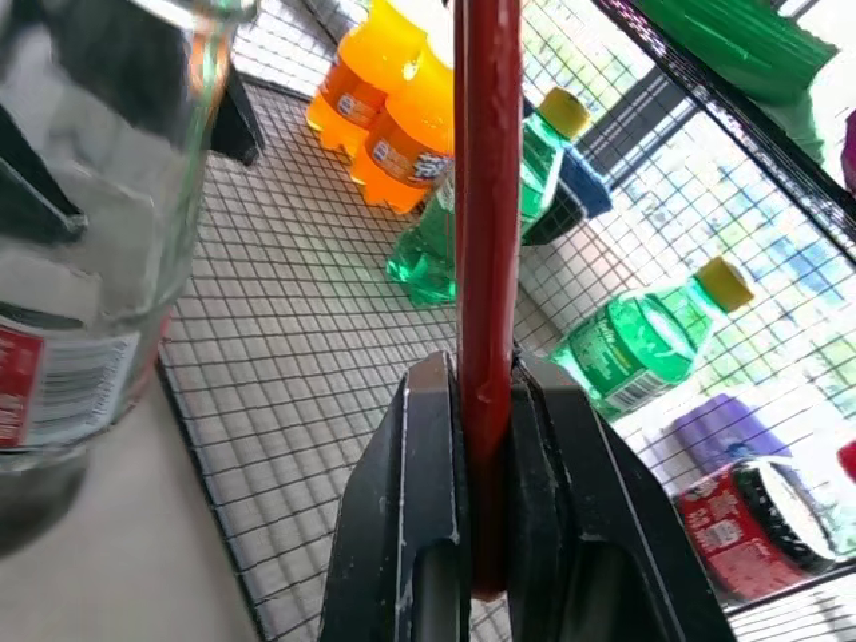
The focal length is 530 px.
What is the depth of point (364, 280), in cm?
34.9
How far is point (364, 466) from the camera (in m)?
0.068
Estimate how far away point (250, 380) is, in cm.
24.3
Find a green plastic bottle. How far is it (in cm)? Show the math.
Location: (639, 347)
Opposite edges: (627, 293), (690, 375)
Apparent span = √((690 - 627)² + (375 - 293)²) = 103 px
Actual span ≈ 5.6 cm
Distance = focal length · actual span / apparent span = 530 · 5.6 / 103 = 28.8 cm
